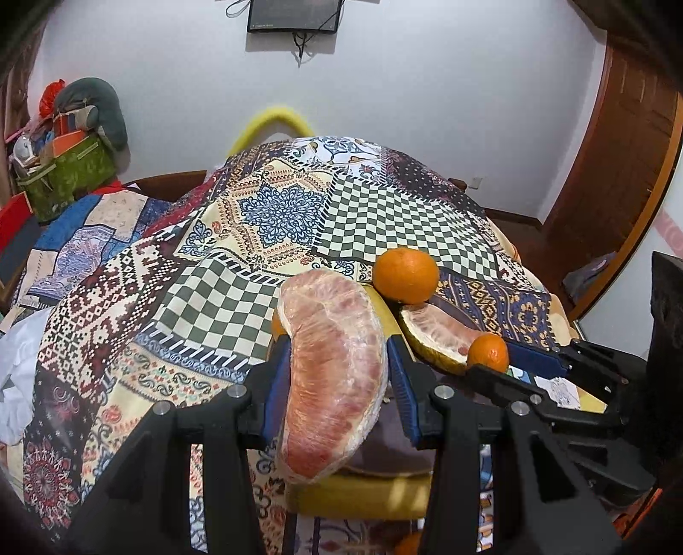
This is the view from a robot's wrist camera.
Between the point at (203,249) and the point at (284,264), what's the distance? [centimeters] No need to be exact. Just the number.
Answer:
10
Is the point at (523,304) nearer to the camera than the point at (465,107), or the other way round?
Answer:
point at (523,304)
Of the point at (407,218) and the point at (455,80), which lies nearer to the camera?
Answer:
point at (407,218)
